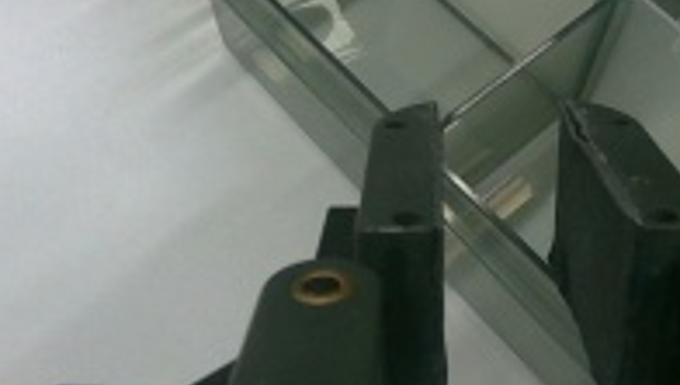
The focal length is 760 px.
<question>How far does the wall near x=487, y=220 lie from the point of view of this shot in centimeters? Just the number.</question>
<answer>9.2</answer>
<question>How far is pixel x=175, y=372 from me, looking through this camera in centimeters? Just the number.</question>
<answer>14.0</answer>
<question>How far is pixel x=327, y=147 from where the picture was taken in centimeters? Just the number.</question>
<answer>15.4</answer>
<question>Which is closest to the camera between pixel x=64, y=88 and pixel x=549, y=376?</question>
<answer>pixel x=549, y=376</answer>
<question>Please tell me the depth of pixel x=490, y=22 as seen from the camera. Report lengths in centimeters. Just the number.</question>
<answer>16.1</answer>
